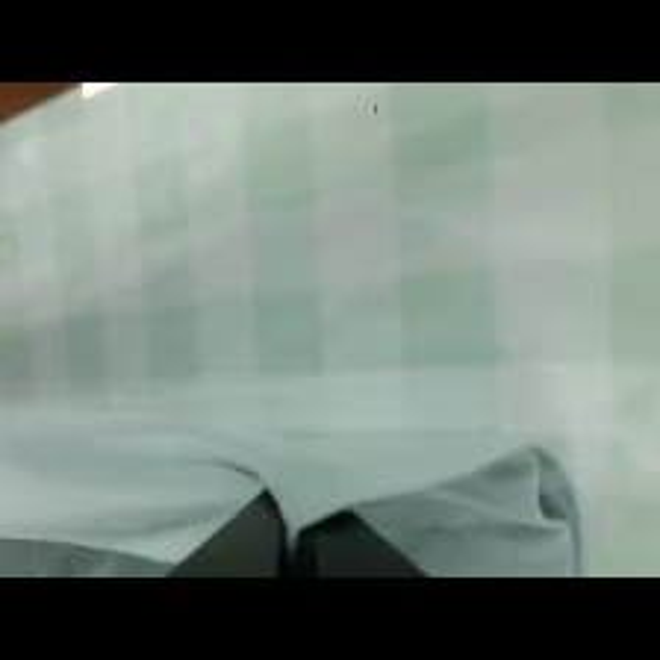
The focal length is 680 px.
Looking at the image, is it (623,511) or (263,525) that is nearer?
(263,525)

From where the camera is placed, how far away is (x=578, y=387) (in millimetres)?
246

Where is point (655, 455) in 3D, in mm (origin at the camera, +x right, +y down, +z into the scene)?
(127, 31, 234)

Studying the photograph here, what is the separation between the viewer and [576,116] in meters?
0.237

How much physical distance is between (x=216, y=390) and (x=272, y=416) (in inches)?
1.50

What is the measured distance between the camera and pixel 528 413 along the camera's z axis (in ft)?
0.845

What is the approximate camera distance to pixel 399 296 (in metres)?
0.285

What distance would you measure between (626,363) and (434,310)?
7.4 cm

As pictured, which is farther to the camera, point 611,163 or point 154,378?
point 154,378

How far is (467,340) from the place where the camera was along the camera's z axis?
0.270 meters

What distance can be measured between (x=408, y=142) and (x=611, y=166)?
3.10 inches

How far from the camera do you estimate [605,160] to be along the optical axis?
23.3cm

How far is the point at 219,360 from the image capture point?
0.352 meters

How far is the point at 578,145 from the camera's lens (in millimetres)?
237

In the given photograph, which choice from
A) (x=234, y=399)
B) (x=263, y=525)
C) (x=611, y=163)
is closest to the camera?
(x=263, y=525)

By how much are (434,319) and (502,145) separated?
0.071 meters

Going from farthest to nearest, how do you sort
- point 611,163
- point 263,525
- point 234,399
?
point 234,399
point 611,163
point 263,525

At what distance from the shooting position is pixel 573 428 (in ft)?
0.817

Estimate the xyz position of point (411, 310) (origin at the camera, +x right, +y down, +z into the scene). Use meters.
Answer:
(0.052, -0.023, 0.282)

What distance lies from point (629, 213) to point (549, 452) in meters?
0.089

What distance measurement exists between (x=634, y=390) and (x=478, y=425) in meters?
0.059

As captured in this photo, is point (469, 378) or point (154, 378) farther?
point (154, 378)

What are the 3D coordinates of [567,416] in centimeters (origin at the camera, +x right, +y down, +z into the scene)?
(10.4, 1.9, 25.0)
